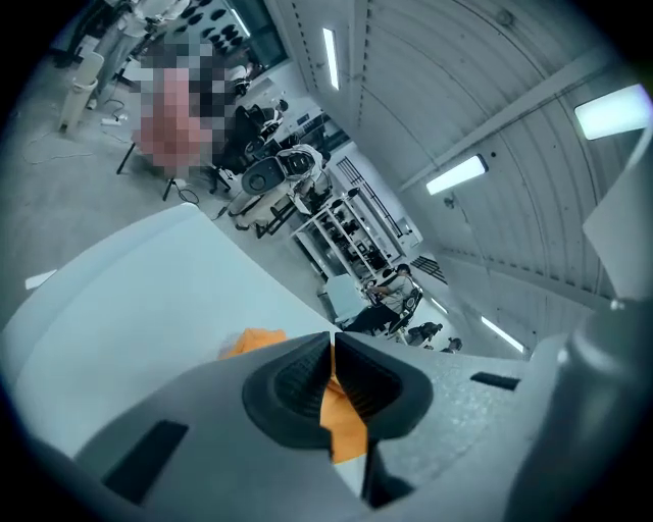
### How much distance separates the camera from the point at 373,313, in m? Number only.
2.14

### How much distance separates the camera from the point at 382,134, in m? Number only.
2.46

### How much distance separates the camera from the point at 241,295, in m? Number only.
0.29

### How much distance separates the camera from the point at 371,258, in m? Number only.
3.27

